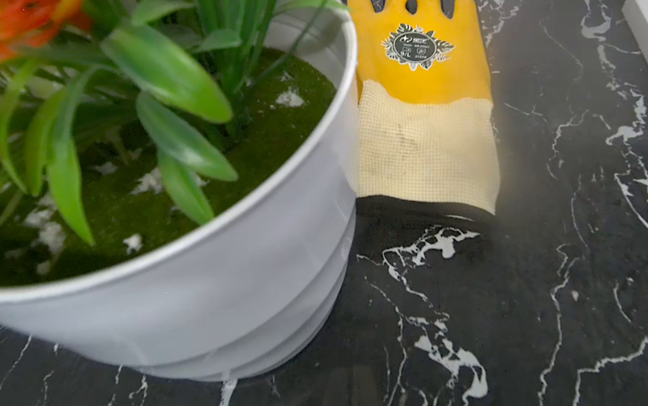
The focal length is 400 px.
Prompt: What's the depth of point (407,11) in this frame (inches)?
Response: 11.2 in.

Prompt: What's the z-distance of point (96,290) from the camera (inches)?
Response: 3.1 in.

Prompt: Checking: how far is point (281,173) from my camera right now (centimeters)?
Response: 8.3 cm.

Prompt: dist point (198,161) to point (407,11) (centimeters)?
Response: 25.2 cm.

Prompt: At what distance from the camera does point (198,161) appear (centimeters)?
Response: 8.2 cm.

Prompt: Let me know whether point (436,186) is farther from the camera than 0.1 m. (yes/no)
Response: Yes.

